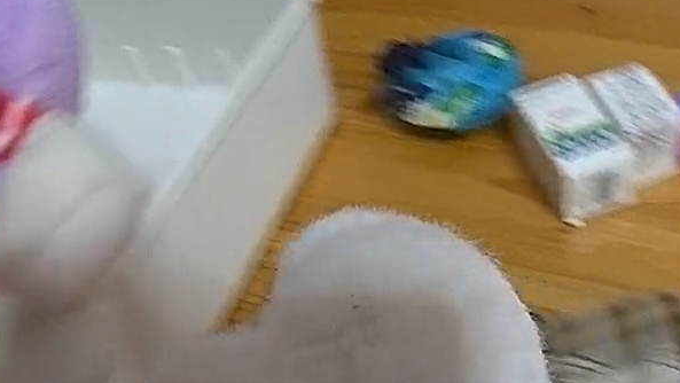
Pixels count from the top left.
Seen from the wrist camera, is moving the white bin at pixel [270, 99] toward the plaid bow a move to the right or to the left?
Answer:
Right.
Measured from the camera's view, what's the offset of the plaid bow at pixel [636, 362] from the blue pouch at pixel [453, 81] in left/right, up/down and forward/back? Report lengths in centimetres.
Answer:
Right by 6.3 centimeters, then down by 12.8 centimeters, then back by 8.6 centimeters.
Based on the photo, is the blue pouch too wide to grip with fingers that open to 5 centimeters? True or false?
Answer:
True.
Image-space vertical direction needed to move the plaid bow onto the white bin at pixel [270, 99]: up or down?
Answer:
Up.
